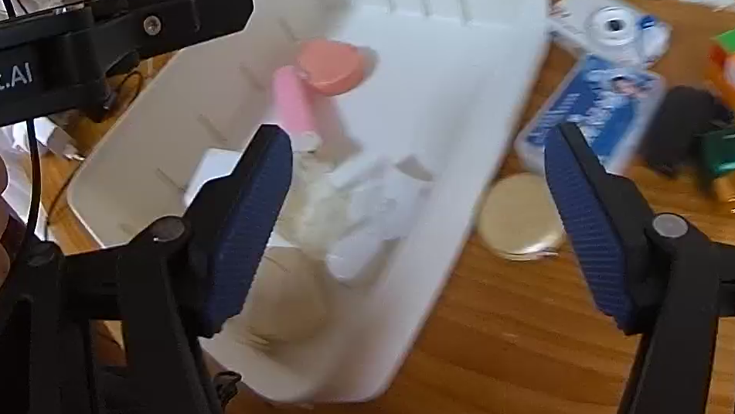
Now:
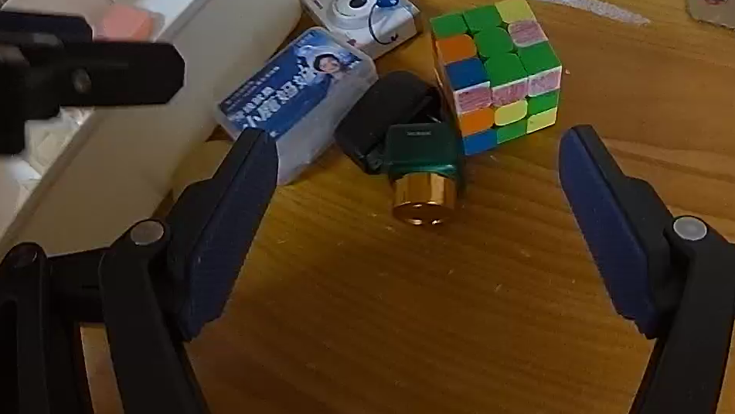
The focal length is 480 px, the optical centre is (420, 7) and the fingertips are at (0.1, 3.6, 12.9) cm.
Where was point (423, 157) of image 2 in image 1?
out of view
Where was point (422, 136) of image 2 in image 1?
out of view
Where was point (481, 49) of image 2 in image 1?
out of view
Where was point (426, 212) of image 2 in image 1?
out of view
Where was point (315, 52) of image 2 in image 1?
[607, 75]
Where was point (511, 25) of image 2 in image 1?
out of view
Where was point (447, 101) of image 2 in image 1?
[732, 106]
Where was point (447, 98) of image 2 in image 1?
[734, 103]
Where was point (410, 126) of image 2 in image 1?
[722, 131]
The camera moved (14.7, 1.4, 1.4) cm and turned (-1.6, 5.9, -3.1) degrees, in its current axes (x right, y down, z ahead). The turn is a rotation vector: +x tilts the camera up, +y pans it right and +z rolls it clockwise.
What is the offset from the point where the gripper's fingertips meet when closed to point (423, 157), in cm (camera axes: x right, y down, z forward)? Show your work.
Same point in image 1: out of view, so can't triangulate
Estimated depth ≈ 21.2 cm
Right of the camera ≈ 0.1 cm
Down from the camera ≈ 6.8 cm
Offset = (right, down, depth) − fingertips = (0.1, 6.8, 21.2) − (0.1, 3.6, 12.9) = (0.0, 3.2, 8.3) cm
If I closed now, would that point be between the fingertips? no
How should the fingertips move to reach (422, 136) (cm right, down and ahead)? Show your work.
Same point in image 1: out of view, so can't triangulate
Estimated depth ≈ 21.9 cm
Right of the camera = (x − centre x) × depth / focal length = (422 − 420) × 21.9 / 480 = 0.1 cm
Down from the camera = (y − centre y) × depth / focal length = (136 − 7) × 21.9 / 480 = 5.9 cm
Offset = (right, down, depth) − fingertips = (0.1, 5.9, 21.9) − (0.1, 3.6, 12.9) = (0.0, 2.3, 9.0) cm
If I closed now, would that point be between the fingertips? no
